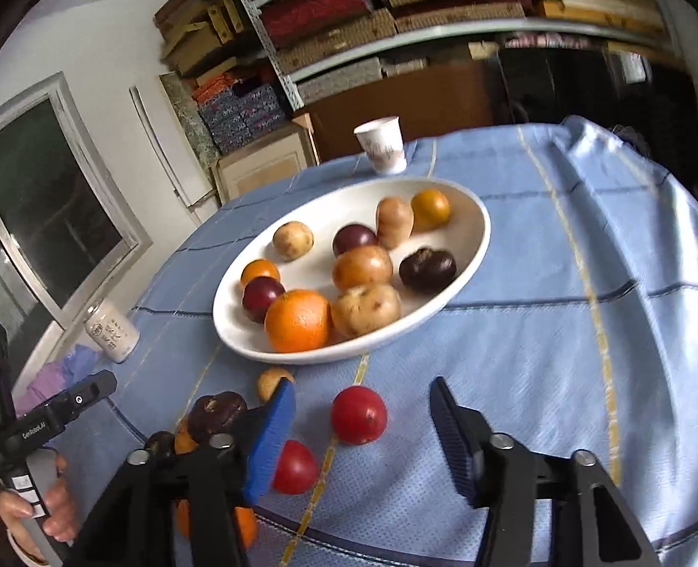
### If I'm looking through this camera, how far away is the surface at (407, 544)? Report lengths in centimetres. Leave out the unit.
9.8

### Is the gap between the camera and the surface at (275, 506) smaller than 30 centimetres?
yes

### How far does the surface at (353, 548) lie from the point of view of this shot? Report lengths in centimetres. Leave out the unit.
10.4

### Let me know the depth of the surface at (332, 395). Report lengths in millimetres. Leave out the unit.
185

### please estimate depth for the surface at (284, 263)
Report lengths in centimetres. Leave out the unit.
32.8

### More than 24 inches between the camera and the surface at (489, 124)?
yes

